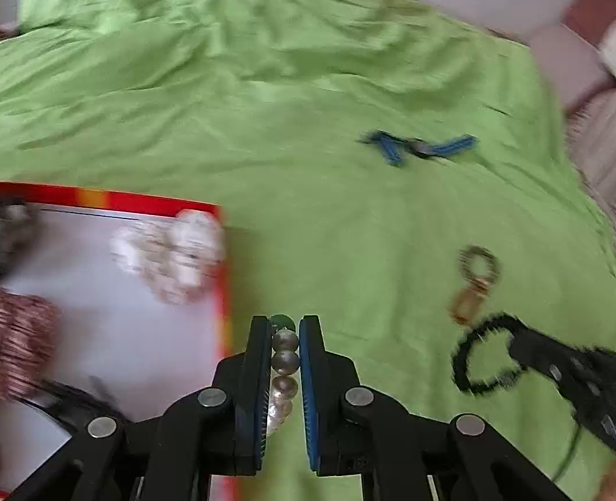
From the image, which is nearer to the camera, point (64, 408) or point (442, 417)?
point (64, 408)

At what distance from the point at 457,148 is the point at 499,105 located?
0.541 ft

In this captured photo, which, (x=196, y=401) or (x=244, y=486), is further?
(x=244, y=486)

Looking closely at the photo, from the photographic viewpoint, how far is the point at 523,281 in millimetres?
433

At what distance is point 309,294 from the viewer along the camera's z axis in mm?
330

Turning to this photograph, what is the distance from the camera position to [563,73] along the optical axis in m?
0.667

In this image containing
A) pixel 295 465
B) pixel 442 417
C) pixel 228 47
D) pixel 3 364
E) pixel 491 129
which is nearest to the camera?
pixel 3 364

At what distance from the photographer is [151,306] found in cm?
26.7

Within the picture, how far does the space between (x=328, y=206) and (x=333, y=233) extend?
0.039 meters

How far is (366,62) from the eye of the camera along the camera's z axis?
0.537 m

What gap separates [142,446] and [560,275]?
1.948 ft

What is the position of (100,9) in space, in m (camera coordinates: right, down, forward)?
(-0.342, -0.402, 0.422)

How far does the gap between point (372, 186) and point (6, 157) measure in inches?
17.85

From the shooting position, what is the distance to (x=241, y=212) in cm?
36.3

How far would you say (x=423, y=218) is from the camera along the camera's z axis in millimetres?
449

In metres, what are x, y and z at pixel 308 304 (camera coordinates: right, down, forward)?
(0.001, 0.049, 0.322)

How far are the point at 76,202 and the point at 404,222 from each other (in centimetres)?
36.7

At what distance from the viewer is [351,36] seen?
20.29 inches

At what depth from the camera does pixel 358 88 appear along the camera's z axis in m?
0.545

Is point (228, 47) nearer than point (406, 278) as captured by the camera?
No

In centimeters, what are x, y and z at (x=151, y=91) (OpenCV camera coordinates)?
(-22.0, -22.4, 43.6)

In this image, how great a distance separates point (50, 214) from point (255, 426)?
317 millimetres

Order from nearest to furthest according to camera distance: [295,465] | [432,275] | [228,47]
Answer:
[295,465], [432,275], [228,47]
